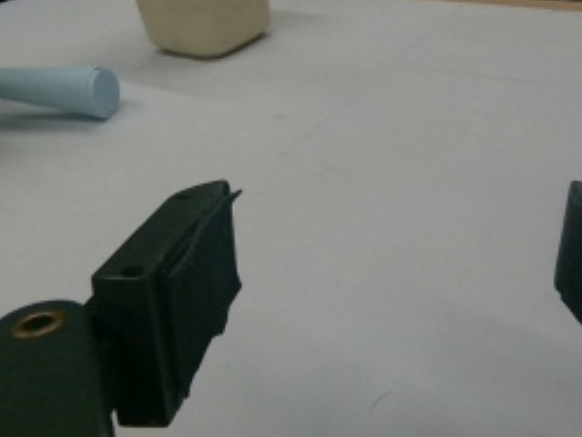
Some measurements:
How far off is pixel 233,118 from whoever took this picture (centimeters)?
About 31 cm
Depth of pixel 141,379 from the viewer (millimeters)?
About 76 mm
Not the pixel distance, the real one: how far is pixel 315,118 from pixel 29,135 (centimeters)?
About 18 cm
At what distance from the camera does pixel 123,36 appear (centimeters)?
About 47 cm
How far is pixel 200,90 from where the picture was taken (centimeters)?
About 35 cm
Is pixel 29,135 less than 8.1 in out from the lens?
Nope
